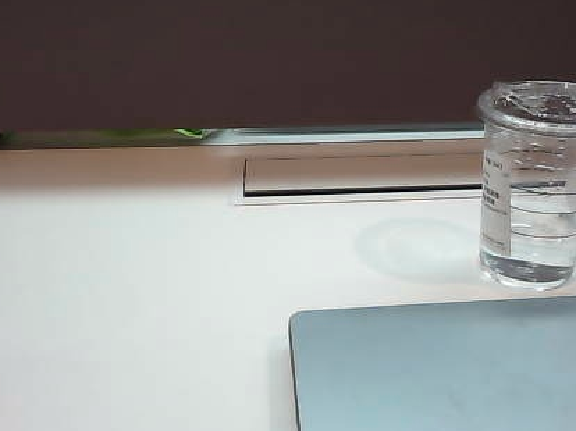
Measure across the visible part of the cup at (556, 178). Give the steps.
Actual size ≈ 13.5 cm
Edges: (556, 82), (556, 285)
Apparent size = 285 - 82 = 203 px
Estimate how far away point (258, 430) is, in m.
0.32
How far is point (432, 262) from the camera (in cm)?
46.2
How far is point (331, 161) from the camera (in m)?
0.64
